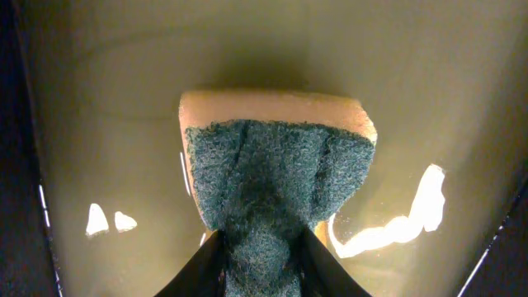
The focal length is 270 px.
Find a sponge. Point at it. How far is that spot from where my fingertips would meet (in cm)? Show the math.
Where the fingertips would meet: pixel (262, 244), depth ≈ 9.5 cm
Sponge: pixel (276, 165), depth ≈ 7.6 cm
Forward = object depth - fingertip depth = 7.6 - 9.5 = -1.9 cm
Right of the fingertips ≈ 0.4 cm
Down from the fingertips ≈ -2.9 cm
Total distance = sqrt(forward^2 + right^2 + down^2) = sqrt((-1.9)^2 + 0.4^2 + (-2.9)^2) = 3.5 cm
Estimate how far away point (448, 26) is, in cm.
8.2
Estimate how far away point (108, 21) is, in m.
0.079
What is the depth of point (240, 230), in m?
0.081
